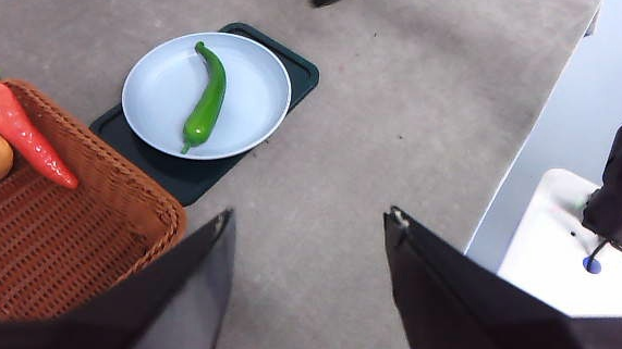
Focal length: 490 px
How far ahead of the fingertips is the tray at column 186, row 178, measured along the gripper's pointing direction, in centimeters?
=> Close to 37.9 cm.
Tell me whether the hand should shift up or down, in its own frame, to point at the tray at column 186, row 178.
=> In the gripper's own frame, pointing straight at the tray at column 186, row 178 requires the gripper to move down.
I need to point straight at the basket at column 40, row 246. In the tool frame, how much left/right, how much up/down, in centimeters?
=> Move the gripper 26.4 cm left and 20.9 cm down.
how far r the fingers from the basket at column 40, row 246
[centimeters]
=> roughly 44.9 cm
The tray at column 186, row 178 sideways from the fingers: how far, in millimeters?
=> Roughly 139 mm left.
